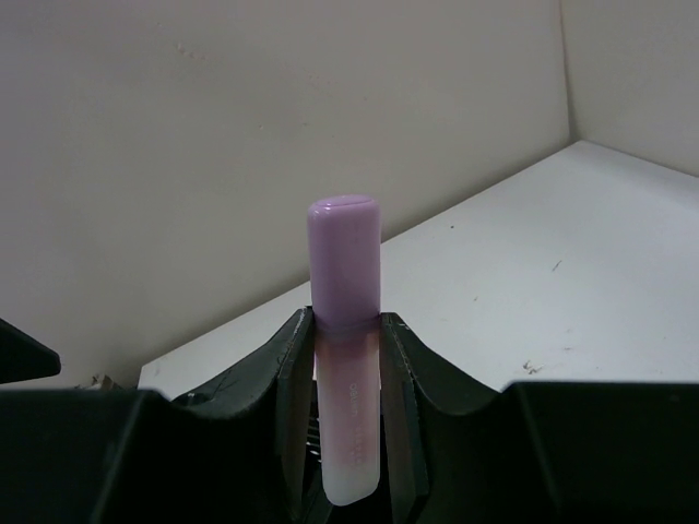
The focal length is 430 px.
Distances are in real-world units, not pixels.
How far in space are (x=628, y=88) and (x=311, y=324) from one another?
1.829ft

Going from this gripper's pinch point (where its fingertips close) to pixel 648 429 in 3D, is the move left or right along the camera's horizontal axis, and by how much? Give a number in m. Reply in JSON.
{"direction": "right", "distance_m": 0.022}

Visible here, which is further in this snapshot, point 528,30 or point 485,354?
point 528,30

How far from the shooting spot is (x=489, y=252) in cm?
49.6

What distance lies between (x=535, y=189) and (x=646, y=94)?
15.5 cm

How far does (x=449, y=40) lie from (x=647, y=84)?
0.23 m

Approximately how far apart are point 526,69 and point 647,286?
335 millimetres

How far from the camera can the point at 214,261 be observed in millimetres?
572

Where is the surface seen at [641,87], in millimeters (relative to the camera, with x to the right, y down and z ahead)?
(341, -199, 490)

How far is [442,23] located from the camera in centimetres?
50.6

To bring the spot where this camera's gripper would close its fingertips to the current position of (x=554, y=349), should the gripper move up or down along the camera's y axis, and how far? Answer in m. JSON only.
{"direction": "down", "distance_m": 0.056}

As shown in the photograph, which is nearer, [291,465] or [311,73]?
[291,465]

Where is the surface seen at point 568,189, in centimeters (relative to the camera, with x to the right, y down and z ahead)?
(27.8, -8.8, 53.2)

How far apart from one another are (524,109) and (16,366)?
624 millimetres

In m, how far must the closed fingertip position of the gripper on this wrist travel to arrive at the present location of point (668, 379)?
0.29

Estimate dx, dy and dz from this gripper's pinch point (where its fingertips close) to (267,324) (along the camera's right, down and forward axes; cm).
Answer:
(-10.2, 6.3, 40.9)

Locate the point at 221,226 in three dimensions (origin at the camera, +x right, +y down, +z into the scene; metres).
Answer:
(-0.159, -0.043, 0.551)

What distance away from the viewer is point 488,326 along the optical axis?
0.41 metres

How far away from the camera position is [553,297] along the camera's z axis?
1.348 ft

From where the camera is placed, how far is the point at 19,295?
517mm

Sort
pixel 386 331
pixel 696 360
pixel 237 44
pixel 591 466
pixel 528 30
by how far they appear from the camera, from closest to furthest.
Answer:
pixel 591 466 < pixel 386 331 < pixel 696 360 < pixel 237 44 < pixel 528 30

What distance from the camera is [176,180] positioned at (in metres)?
0.51

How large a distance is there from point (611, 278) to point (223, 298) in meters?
0.47

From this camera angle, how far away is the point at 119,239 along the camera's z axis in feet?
1.71

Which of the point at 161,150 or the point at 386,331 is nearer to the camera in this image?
the point at 386,331

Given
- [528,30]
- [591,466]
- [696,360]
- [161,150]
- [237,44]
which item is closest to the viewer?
[591,466]

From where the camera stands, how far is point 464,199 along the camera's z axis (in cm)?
64.3
